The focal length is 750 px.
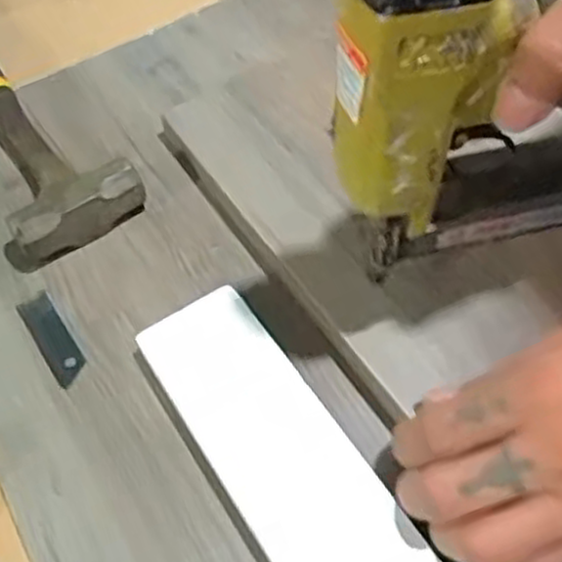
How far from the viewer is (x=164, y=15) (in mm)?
569

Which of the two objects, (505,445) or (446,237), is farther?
(446,237)

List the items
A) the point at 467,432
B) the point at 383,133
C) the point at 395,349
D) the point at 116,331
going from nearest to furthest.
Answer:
the point at 383,133
the point at 467,432
the point at 395,349
the point at 116,331

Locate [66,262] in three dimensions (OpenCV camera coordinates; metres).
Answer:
(-0.116, -0.010, 0.404)

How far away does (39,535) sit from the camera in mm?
320

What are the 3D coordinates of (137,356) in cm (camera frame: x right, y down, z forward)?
(-7.0, 3.6, 36.8)

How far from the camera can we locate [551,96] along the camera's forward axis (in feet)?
0.80

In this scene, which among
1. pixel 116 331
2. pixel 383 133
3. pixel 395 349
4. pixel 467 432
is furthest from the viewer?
pixel 116 331

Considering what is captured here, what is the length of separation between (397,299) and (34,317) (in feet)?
0.60

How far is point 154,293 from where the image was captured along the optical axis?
0.39 metres

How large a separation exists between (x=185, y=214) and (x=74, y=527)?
0.18m

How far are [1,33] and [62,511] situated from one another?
378mm

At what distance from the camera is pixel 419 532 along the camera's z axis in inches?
11.76

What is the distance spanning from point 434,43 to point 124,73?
0.994 ft

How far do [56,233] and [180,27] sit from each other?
0.638ft

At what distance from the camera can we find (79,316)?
1.258 ft

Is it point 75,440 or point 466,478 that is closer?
point 466,478

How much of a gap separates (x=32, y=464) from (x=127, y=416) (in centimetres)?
4.6

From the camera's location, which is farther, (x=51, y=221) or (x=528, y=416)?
(x=51, y=221)

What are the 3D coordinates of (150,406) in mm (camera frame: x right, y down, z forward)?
(-61, 58, 353)

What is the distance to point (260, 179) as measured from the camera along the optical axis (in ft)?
1.34

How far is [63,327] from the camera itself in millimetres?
382

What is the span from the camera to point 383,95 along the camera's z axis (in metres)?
0.24
